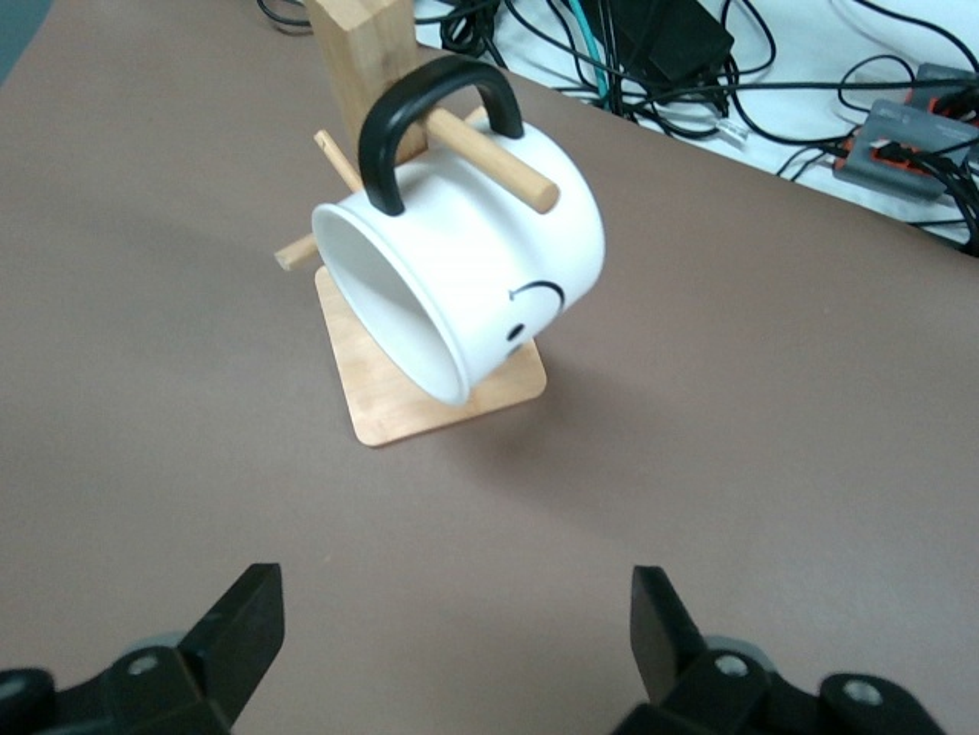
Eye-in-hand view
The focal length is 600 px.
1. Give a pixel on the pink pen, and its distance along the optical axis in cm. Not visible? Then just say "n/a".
n/a
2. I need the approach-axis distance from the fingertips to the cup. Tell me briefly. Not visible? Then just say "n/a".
5.2 cm in the pointing direction.
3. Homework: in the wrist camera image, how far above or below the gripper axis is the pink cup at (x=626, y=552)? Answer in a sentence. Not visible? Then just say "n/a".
n/a
